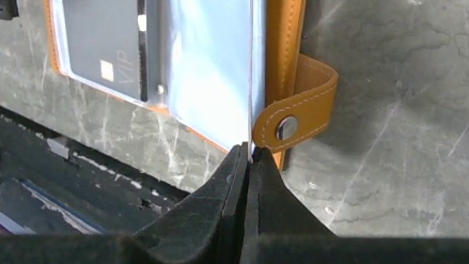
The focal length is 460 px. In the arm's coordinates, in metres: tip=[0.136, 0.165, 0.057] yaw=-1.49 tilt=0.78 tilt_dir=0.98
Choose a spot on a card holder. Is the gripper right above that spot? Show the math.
Card holder: at (299, 78)
Spot straight below the gripper: (292, 127)
Offset right in the image ≈ -0.012 m
Offset up in the image ≈ 0.008 m
Image right, in the arm's axes = (cos(yaw), sin(yaw)) = (cos(-1.49), sin(-1.49)) = (0.081, -0.997)
Image up, in the arm's axes = (-sin(yaw), cos(yaw)) = (0.997, 0.081)
Move = offset right * image right + offset up * image up = -0.012 * (0.081, -0.997) + 0.008 * (0.997, 0.081) = (0.007, 0.013) m
Target = tip + move = (0.136, 0.165) + (0.007, 0.013) = (0.143, 0.178) m
Distance to move = sqrt(0.007^2 + 0.013^2) = 0.015 m
Lined up (within 0.02 m)? 0.015 < 0.02, so yes
